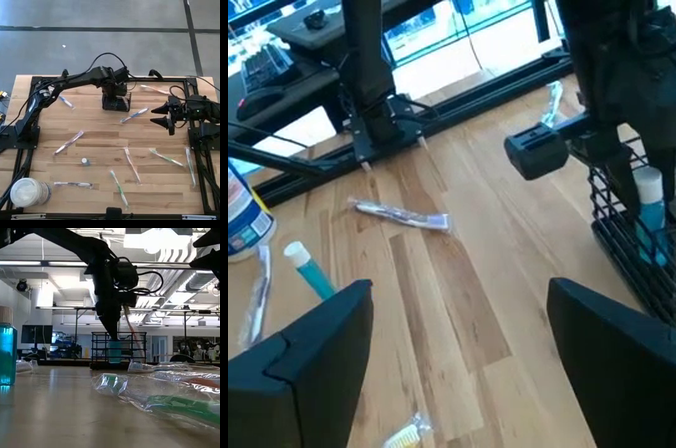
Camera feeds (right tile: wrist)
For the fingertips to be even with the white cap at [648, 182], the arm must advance 20.0 centimeters.
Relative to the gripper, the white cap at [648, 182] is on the right.
